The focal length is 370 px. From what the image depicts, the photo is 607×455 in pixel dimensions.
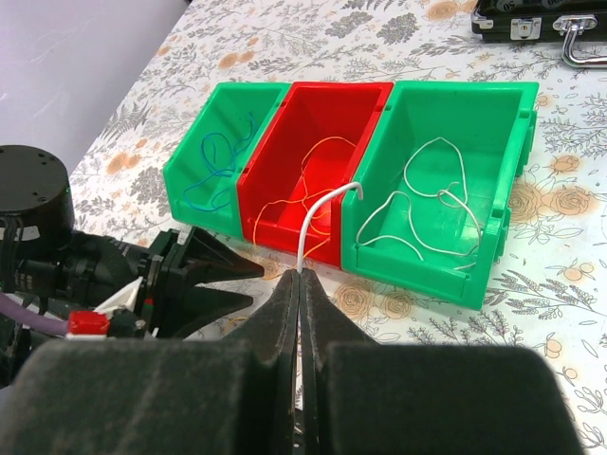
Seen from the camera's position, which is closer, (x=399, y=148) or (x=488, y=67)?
(x=399, y=148)

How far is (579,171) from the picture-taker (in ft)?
1.06

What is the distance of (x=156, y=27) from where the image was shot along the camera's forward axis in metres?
0.88

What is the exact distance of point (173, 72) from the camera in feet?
2.35

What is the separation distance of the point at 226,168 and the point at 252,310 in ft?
0.70

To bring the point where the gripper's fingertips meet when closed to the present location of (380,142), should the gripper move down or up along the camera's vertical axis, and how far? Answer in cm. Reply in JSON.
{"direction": "up", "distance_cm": 9.9}

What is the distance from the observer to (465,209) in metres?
0.34

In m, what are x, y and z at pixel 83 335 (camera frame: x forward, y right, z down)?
(0.213, -0.127, 0.060)

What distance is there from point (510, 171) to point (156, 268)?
26.7 centimetres

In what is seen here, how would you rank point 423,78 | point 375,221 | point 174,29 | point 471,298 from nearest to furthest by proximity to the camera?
point 471,298 < point 375,221 < point 423,78 < point 174,29

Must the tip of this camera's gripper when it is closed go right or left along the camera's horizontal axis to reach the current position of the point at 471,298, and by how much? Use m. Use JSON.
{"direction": "right", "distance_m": 0.125}

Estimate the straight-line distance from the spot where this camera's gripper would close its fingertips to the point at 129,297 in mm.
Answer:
156

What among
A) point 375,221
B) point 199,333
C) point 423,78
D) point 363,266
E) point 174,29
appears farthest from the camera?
point 174,29

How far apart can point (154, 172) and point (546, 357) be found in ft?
1.79

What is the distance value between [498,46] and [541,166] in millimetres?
175

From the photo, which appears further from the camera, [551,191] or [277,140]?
[277,140]

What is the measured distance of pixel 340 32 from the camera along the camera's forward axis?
55.7cm

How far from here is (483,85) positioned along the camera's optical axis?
306 mm

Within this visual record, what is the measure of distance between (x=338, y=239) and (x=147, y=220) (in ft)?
1.06

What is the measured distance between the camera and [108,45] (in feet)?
2.58

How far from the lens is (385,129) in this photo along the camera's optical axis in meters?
0.34

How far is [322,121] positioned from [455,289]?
0.24 m

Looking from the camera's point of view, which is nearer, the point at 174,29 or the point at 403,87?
the point at 403,87

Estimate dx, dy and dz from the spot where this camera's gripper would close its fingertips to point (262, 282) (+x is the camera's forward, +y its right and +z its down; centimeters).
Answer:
(25.1, -4.3, 3.6)

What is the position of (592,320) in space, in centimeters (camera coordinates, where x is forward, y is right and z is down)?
(26.9, 21.0, 6.5)

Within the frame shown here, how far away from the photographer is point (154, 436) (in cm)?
2.9

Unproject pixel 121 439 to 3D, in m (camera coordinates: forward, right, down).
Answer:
(0.029, -0.014, 0.016)
